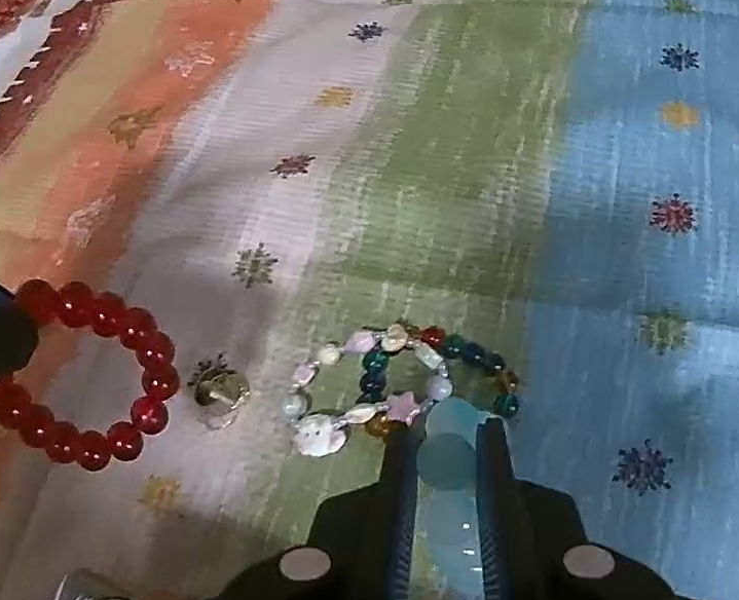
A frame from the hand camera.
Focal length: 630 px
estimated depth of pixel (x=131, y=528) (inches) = 10
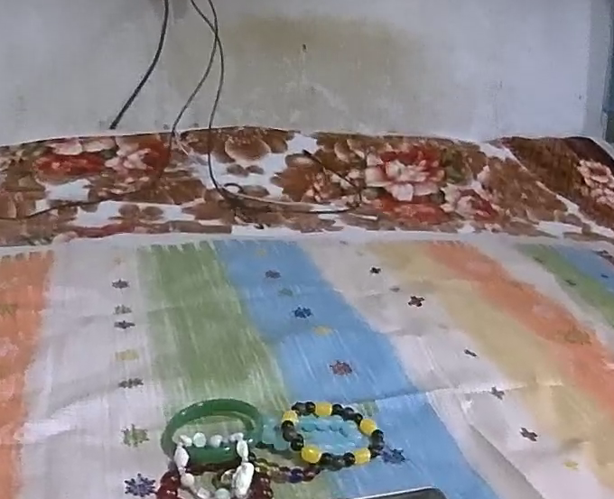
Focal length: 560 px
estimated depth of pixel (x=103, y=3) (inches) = 41
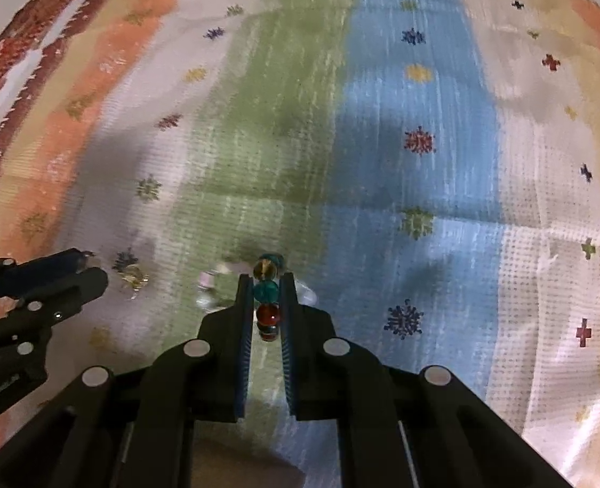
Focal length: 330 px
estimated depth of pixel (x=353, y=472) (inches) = 2
